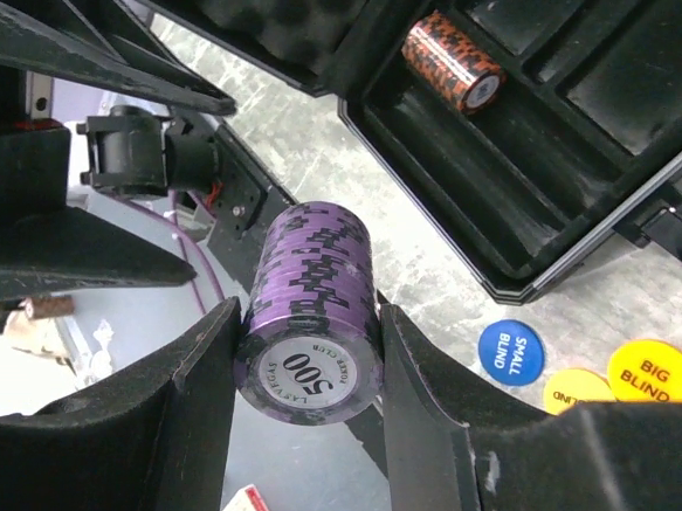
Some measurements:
(1) Which one's further back, the spot at pixel (651, 195) or the spot at pixel (463, 399)?
Solution: the spot at pixel (651, 195)
(2) How much deeper does the spot at pixel (140, 335) sit in the image than the spot at pixel (528, 271), in mm?
Solution: roughly 419 mm
(3) Tell me how far into the scene the spot at pixel (508, 77) sits, measured from the camera. Give it in mm.
Solution: roughly 353 mm
(4) So how far away from us is the spot at pixel (648, 36) in this picture, in mm?
Solution: roughly 302 mm
(5) How far does the camera sit from the spot at pixel (274, 118), in mm?
Solution: roughly 529 mm
